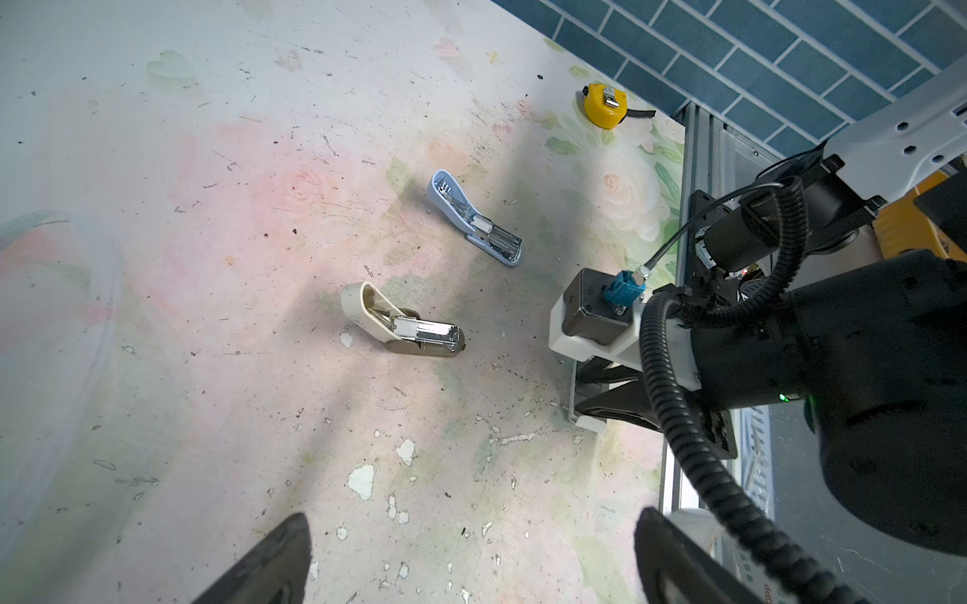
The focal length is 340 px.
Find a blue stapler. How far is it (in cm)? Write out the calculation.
Location: (498, 242)
Opposite edges: (431, 181), (519, 262)
Apparent size = sqrt((519 - 431)^2 + (262 - 181)^2) = 120 px
Real size ≈ 11.2 cm
Distance = focal length * real size / apparent size = 340 * 11.2 / 120 = 31.7 cm
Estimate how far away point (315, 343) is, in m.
0.26
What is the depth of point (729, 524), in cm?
8.1
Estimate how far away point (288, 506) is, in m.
0.22
